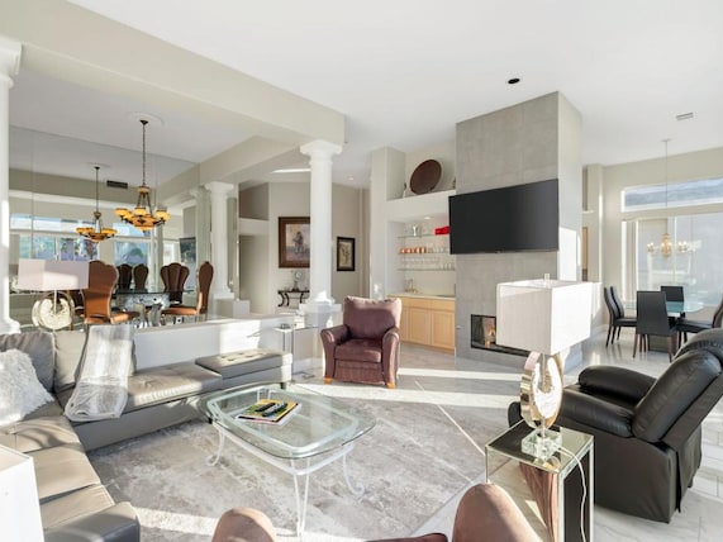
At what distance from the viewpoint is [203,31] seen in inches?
134

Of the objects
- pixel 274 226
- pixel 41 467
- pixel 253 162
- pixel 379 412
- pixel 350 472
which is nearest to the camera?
pixel 41 467

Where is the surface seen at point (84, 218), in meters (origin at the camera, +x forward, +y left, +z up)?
(6.62, 4.65, 0.88)

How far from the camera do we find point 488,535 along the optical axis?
104 cm

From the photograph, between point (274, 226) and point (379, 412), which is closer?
point (379, 412)

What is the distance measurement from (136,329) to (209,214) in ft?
14.2

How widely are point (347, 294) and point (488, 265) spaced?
4.84m

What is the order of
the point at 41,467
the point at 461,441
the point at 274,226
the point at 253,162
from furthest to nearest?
the point at 274,226
the point at 253,162
the point at 461,441
the point at 41,467

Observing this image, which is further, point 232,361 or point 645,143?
point 645,143

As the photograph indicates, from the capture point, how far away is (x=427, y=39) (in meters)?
3.56

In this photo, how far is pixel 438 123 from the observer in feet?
18.4

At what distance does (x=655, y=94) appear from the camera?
15.4 ft

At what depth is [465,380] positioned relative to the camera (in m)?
4.54

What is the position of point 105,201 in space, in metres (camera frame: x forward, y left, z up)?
(6.99, 4.53, 1.22)

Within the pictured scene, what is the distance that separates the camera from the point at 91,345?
294 cm

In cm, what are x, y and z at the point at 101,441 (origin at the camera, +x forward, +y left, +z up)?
(262, 173, -113)

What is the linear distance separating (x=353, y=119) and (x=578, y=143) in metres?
2.99

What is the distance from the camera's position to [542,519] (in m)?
1.54

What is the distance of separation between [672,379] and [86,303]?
5743mm

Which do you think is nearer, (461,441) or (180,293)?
(461,441)

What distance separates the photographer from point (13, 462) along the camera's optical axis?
1.55 ft

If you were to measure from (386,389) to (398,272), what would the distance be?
3163mm

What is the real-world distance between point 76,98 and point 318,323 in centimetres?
396
